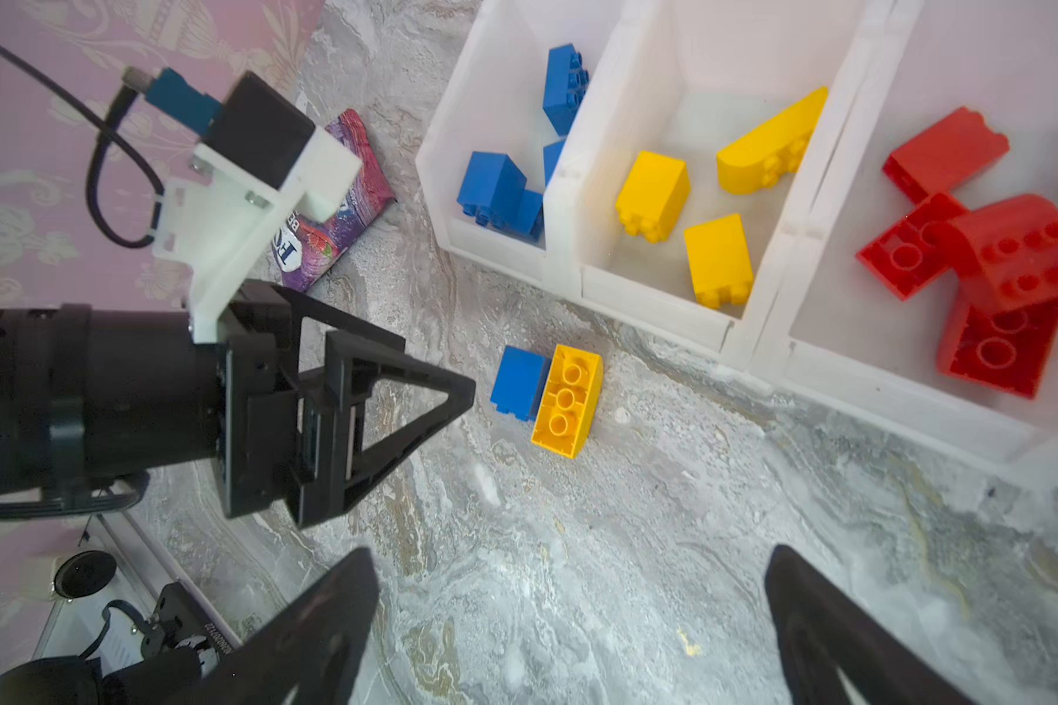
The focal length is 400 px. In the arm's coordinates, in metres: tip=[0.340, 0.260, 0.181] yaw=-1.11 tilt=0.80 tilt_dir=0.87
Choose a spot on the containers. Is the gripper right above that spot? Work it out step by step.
Containers: pixel (742, 341)
Going straight down, the gripper lands at: (668, 503)
Gap right in the image ≈ 0.049 m
Gap up in the image ≈ 0.081 m
Image right, in the arm's axes = (cos(yaw), sin(yaw)) = (cos(-1.11), sin(-1.11)) = (0.445, -0.896)
Image up, in the arm's axes = (-sin(yaw), cos(yaw)) = (0.896, 0.445)
Move = gap right · image right + gap up · image up = 0.049 · (0.445, -0.896) + 0.081 · (0.896, 0.445) = (0.094, -0.008) m
Target = tip + move = (0.340, 0.260) + (0.094, -0.008) = (0.434, 0.252) m
Distance to move = √(0.094² + (-0.008)²) = 0.094 m
Lined up (within 0.02 m)? 0.094 ≥ 0.02, so no
